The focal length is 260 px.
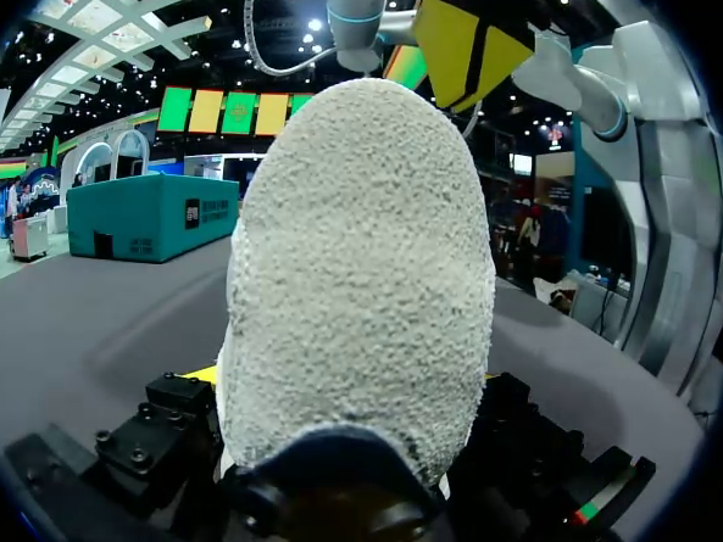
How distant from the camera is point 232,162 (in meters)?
4.72

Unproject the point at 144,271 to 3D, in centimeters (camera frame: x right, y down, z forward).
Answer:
(-31.3, 0.0, 27.7)

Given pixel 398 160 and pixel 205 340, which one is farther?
pixel 205 340

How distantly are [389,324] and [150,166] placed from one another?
257.59 inches

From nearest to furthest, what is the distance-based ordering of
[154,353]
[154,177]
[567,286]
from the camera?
[154,353]
[154,177]
[567,286]

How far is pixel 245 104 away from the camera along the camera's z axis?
14.547 ft

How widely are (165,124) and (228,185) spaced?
234.27 inches

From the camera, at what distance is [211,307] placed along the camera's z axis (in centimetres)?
21.7

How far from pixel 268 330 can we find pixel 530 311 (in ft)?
1.19

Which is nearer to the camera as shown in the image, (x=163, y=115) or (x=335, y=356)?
(x=335, y=356)

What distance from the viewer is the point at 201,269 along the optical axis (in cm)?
31.9

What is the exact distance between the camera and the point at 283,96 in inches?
183.31

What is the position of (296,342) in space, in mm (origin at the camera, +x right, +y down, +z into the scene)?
(-13, 15, 49)

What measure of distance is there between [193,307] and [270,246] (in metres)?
0.22

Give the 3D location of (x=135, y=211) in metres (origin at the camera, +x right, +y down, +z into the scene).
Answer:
(-0.352, -0.095, 0.282)

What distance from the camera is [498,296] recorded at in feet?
1.16

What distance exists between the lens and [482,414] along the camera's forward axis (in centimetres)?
6.4

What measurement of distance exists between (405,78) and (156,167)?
243.19 inches

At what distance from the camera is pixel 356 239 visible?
1.99 inches

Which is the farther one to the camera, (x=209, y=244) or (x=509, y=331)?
(x=209, y=244)

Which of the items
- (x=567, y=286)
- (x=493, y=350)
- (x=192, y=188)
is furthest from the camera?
(x=567, y=286)

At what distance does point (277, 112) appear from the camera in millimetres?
4748

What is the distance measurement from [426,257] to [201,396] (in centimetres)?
7.8
